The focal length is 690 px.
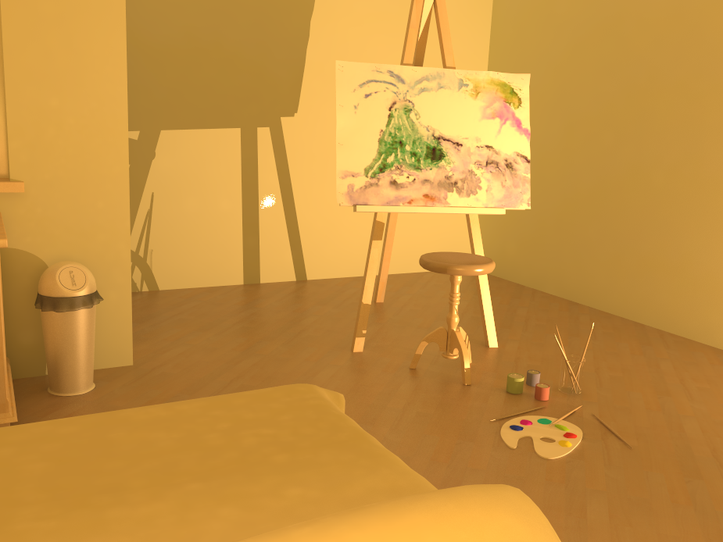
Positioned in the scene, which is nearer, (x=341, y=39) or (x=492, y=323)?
(x=492, y=323)

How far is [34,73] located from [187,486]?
211cm

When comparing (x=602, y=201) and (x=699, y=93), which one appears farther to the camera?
(x=602, y=201)

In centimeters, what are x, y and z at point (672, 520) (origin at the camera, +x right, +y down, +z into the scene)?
(94, 76, 209)

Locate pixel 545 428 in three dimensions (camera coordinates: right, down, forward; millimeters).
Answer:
(719, 613, 2694)

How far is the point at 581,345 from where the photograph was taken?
12.5 feet

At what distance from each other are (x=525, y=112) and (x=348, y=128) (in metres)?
0.97

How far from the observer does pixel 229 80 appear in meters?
4.54

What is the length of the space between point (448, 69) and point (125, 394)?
221 centimetres

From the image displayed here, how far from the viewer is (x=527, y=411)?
285 centimetres

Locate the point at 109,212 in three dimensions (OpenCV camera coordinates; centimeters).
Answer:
(-109, -26, 301)

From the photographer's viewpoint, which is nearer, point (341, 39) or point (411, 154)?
point (411, 154)

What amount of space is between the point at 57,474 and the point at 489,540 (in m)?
0.84

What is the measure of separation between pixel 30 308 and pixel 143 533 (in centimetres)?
206

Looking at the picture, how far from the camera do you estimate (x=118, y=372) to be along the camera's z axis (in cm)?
309

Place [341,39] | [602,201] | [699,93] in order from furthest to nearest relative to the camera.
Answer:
1. [341,39]
2. [602,201]
3. [699,93]

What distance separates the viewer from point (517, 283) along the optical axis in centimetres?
530

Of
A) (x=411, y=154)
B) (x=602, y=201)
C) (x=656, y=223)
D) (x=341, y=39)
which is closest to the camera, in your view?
(x=411, y=154)

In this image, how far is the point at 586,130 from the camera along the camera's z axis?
15.2ft

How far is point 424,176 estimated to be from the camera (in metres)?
3.53

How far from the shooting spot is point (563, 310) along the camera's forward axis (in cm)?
456

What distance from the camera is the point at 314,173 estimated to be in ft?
16.3

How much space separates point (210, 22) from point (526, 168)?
7.33 feet
